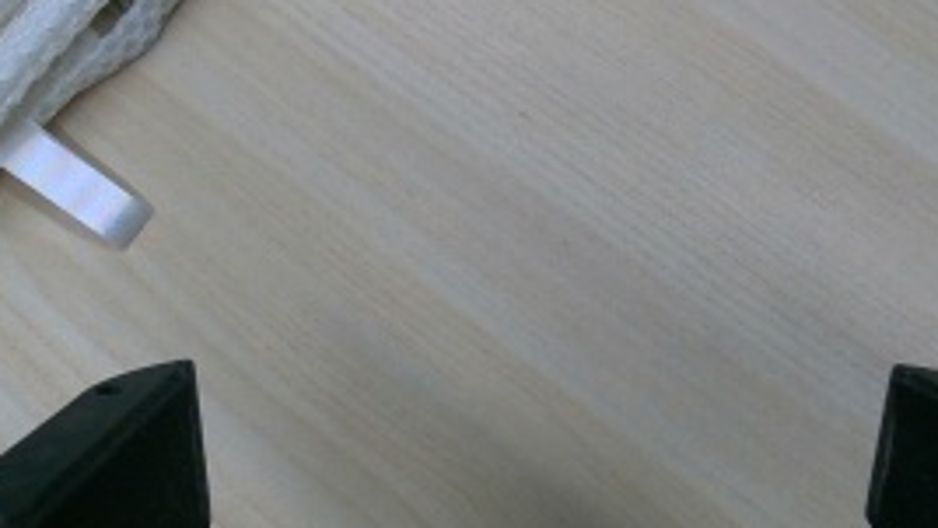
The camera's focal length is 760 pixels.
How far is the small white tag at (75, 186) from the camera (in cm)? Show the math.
Actual size ≈ 3.2 cm
Opposite edges: (7, 138), (138, 231)
Size in pixels = √((138 - 7)² + (231 - 138)²) = 161 px
Depth = focal length × actual size / size in pixels = 760 × 3.2 / 161 = 15.1 cm
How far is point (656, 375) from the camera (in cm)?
14.5
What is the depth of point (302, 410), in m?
0.147
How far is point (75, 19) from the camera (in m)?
0.145
